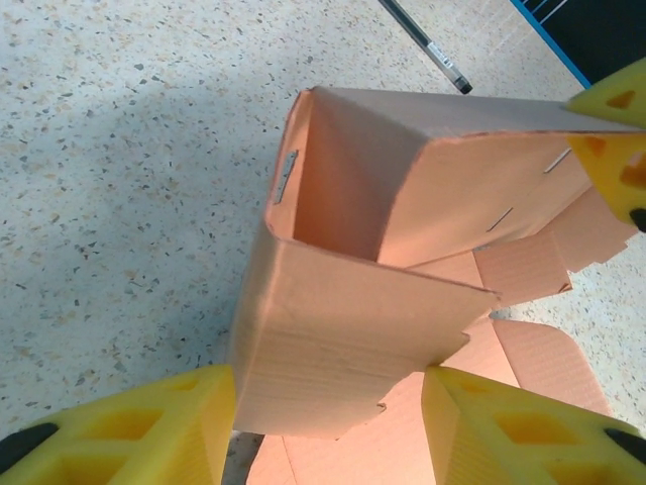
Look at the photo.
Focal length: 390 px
Q1. distance camera the spot at x=487, y=324
I need it in metres.
A1. 0.225

Q2. Find out if the spot at x=293, y=55 is farther than 0.43 m from the camera
Answer yes or no.
A2. no

Q3. Checking: how far is the spot at x=75, y=248 from my camera right now? I need it in metres.
A3. 0.144

Q4. Figure out whether the spot at x=405, y=120 or the spot at x=103, y=233 is nearer the camera.
A4. spot at x=405, y=120

Q5. How far away does the spot at x=136, y=29 sit from the point where this was shot? I need it in metres.
A5. 0.197

Q6. distance camera the spot at x=127, y=87
I need it in metres.
A6. 0.181

